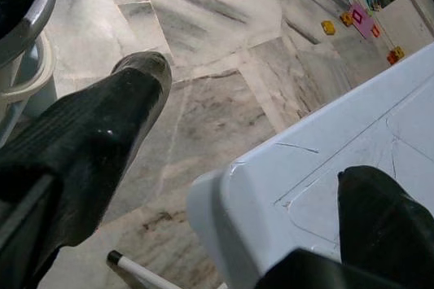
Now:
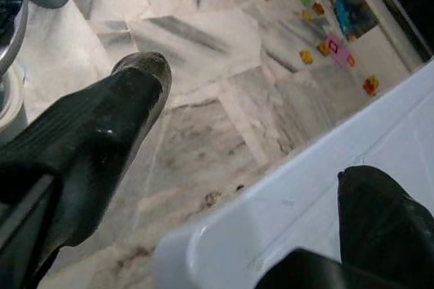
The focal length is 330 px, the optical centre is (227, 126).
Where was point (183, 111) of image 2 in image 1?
[204, 82]
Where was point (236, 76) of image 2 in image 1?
[256, 48]
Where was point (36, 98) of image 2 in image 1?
[62, 69]
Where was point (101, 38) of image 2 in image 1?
[122, 9]
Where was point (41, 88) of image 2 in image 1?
[67, 59]
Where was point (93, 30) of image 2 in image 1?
[114, 1]
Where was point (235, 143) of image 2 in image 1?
[255, 114]
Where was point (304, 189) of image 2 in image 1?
[328, 138]
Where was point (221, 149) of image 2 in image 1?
[241, 120]
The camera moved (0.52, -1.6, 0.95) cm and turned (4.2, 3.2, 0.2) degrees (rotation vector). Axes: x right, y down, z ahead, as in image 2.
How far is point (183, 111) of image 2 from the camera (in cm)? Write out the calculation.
In image 1: (204, 82)
Lens distortion: small
With the camera's turn undone = (204, 82) rotated by (-4.2, -3.2, -0.2) degrees = (185, 106)
Parallax in y = 106 - 111 = -5 px, too small to triangulate
Estimated depth ~ 107.7 cm
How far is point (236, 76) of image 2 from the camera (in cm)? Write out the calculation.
In image 1: (256, 48)
Lens distortion: small
With the camera's turn undone = (256, 48) rotated by (-4.2, -3.2, -0.2) degrees = (237, 73)
Parallax in y = 73 - 76 = -3 px, too small to triangulate
Estimated depth ~ 128.0 cm
